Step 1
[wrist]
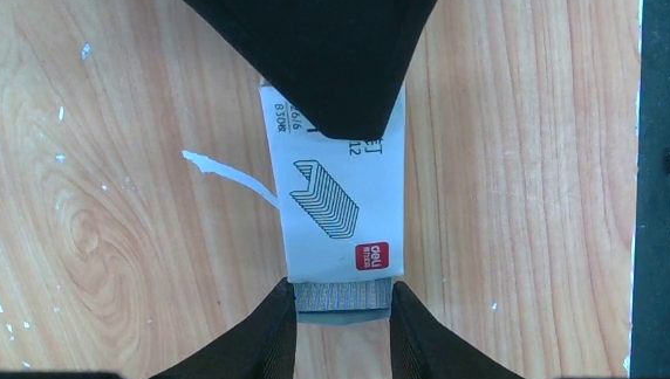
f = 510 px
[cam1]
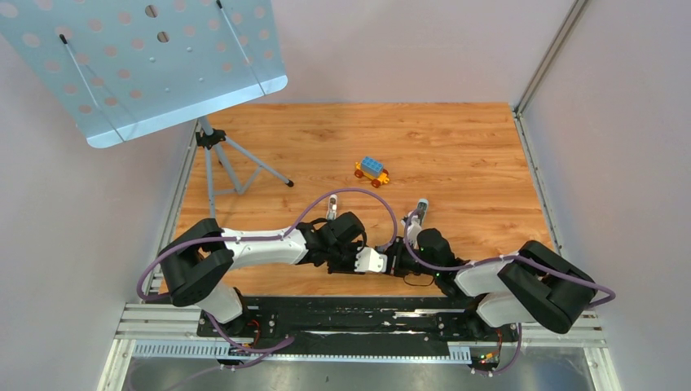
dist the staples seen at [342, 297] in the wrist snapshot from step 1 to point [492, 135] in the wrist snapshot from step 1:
6cm
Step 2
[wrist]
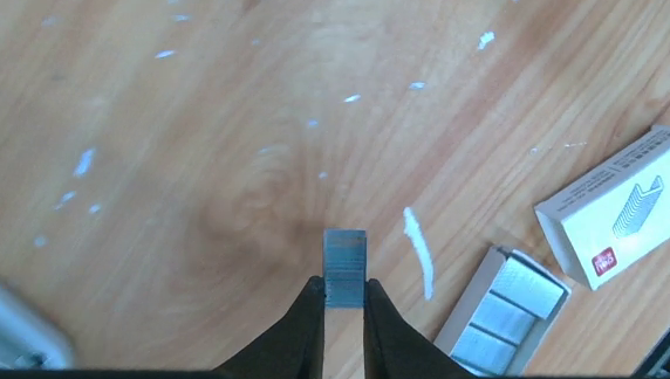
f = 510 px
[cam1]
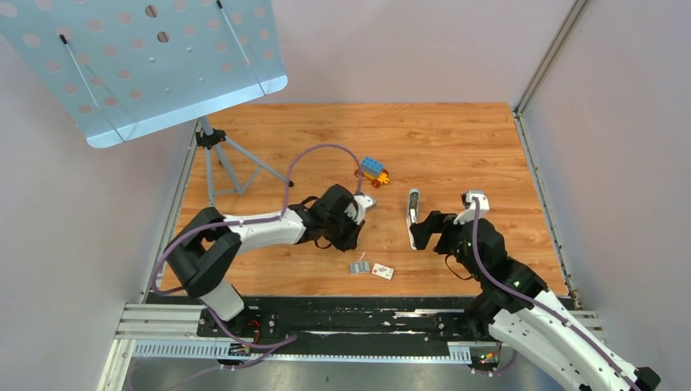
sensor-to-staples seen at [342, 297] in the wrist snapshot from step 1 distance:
14cm
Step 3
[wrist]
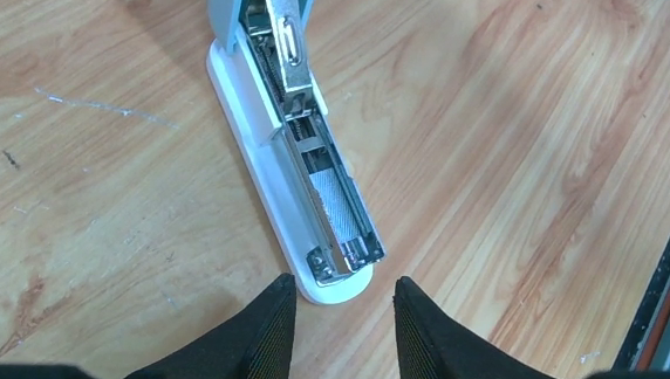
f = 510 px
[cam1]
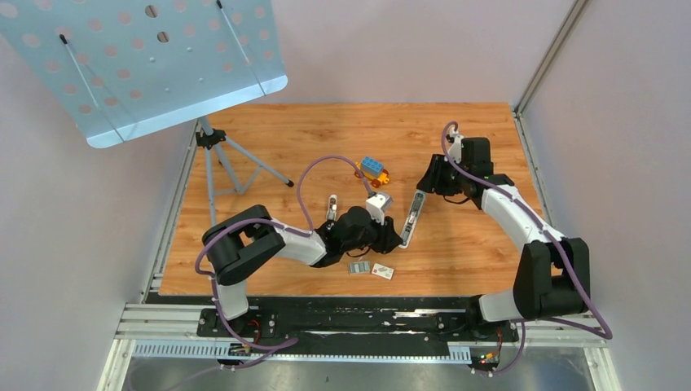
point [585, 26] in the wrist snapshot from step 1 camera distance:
12cm
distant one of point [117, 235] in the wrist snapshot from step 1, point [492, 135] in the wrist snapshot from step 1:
point [117, 235] in the wrist snapshot from step 1
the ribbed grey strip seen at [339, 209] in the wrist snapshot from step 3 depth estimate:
17cm
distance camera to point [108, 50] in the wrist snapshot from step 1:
15cm
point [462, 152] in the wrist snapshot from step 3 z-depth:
24cm
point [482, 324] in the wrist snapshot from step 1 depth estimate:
15cm
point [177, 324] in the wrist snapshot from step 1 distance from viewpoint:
17cm
